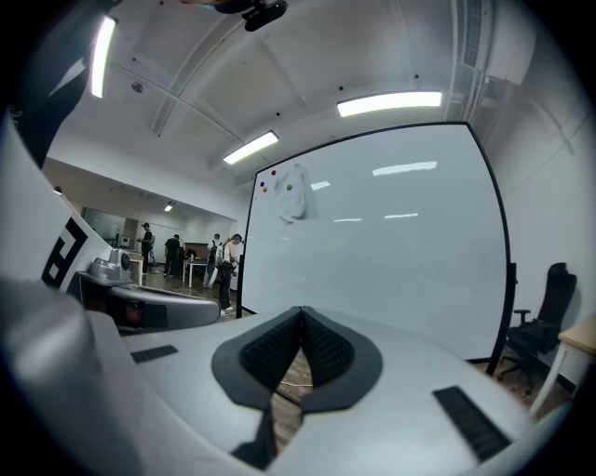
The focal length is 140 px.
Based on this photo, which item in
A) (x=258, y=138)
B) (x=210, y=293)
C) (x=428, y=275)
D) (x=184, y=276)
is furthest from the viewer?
(x=184, y=276)

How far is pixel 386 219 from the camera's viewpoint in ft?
1.44

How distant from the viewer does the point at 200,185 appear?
2.83m

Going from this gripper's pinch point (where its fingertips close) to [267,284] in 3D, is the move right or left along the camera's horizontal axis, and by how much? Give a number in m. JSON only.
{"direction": "left", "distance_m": 0.157}

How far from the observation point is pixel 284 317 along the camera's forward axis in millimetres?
90

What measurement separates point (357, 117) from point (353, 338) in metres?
2.77

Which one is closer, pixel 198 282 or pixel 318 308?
pixel 318 308

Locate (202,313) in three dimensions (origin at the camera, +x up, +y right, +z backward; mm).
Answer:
(-69, -89, -104)

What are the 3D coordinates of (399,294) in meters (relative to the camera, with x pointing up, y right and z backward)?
(-0.179, 0.314, -0.377)

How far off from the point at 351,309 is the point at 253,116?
295.3 cm

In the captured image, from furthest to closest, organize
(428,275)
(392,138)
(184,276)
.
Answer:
(184,276), (392,138), (428,275)

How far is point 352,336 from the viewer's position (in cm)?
6.3

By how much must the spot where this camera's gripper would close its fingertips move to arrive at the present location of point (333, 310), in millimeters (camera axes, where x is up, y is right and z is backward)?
(-216, 132, -378)

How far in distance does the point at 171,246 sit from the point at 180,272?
0.89 m

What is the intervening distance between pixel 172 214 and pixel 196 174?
8.463 ft

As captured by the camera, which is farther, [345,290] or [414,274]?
[345,290]

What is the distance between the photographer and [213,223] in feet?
14.04

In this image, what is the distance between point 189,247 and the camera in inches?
161.24

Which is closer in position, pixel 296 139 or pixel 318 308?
pixel 318 308

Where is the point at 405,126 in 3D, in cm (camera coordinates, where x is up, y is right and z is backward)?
(47.5, 44.8, -42.0)

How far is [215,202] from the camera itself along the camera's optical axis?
3217mm

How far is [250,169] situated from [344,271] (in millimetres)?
3613

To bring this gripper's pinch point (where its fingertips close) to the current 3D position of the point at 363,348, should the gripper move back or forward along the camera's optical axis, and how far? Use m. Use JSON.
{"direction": "back", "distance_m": 0.054}

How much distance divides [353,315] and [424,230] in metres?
0.37

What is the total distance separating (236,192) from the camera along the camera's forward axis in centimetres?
373.5

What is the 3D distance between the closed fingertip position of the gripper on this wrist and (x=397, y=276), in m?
0.43

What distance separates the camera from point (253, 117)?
194.1cm
